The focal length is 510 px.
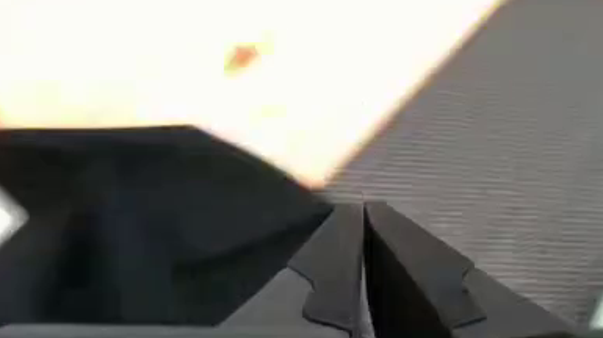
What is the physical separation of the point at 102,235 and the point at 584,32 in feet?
1.252

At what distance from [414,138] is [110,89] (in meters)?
0.197

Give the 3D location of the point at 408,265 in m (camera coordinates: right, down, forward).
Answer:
(0.016, 0.014, 0.075)

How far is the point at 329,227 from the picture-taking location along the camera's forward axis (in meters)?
0.092

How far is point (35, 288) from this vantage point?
231mm

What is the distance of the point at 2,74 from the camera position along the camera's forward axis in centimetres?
31.2

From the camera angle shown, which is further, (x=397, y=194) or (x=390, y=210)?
(x=397, y=194)

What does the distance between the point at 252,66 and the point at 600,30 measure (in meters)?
0.285

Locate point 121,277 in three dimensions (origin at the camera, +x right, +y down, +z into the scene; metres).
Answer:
(-0.087, 0.053, 0.252)

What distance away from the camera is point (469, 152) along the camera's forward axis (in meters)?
0.336

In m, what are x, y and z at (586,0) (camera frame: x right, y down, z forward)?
(0.238, -0.140, 0.407)

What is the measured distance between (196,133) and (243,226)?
6.3 centimetres

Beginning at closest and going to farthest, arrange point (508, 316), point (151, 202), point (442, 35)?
point (508, 316)
point (151, 202)
point (442, 35)

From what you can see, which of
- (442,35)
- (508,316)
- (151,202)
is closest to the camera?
(508,316)

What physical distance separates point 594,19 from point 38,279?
1.413 feet

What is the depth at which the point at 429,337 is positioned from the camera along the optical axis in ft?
0.214

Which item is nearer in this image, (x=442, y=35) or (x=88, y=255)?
(x=88, y=255)

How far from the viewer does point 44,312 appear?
0.231m

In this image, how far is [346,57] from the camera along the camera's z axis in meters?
0.352

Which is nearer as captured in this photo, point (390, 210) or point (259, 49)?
point (390, 210)

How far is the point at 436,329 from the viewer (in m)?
0.062

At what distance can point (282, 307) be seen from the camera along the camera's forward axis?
0.063 metres
